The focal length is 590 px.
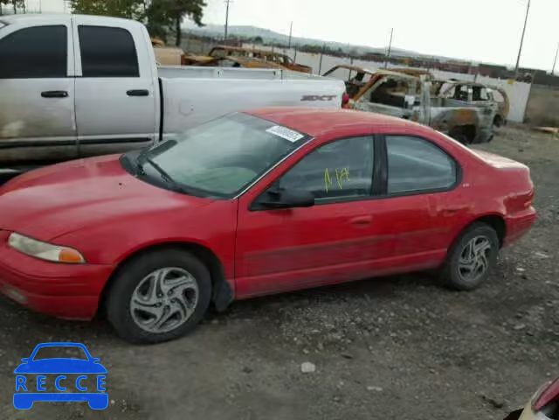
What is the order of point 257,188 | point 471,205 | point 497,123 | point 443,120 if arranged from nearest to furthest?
point 257,188 → point 471,205 → point 443,120 → point 497,123

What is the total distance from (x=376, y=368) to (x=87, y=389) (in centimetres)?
174

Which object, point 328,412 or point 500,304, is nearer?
point 328,412

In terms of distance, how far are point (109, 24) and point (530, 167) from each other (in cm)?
935

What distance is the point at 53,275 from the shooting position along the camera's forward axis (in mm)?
3336

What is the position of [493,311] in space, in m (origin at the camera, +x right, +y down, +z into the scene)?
(1.74, 0.82, 4.81)

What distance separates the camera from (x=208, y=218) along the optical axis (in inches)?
146

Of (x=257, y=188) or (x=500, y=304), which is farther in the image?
(x=500, y=304)

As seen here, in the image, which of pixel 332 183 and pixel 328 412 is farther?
pixel 332 183

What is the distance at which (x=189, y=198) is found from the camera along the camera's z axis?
12.5 ft

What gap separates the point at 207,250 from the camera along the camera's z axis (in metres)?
3.76

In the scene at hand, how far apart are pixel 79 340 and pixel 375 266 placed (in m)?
2.15

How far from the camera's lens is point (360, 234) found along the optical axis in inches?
168

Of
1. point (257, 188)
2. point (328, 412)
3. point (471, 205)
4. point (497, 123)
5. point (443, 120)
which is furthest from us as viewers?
point (497, 123)

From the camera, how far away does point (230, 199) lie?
3818 mm

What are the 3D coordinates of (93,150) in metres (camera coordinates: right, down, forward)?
(-1.93, -0.62, 6.17)

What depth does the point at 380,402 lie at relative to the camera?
11.3ft

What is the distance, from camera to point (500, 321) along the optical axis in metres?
4.65

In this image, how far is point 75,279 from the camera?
337 centimetres

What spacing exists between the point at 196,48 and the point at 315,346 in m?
45.1

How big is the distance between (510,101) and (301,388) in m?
21.5

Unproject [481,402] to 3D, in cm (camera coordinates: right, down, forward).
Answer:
(121, 115, 356)

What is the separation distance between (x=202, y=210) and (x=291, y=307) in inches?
45.4
